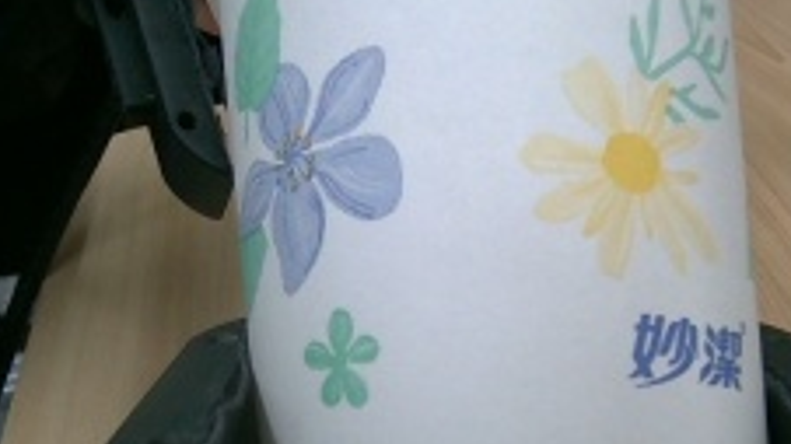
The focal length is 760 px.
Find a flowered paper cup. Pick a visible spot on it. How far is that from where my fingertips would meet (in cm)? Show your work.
Where the fingertips would meet: pixel (489, 376), depth ≈ 11.2 cm
Flowered paper cup: pixel (484, 110), depth ≈ 6.9 cm
Forward = object depth - fingertip depth = 6.9 - 11.2 = -4.3 cm
Right of the fingertips ≈ -0.4 cm
Down from the fingertips ≈ -2.7 cm
Straight-line distance = sqrt(forward^2 + right^2 + down^2) = sqrt((-4.3)^2 + (-0.4)^2 + (-2.7)^2) = 5.1 cm
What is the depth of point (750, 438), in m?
0.076
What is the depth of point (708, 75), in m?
0.075
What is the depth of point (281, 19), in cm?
7.5
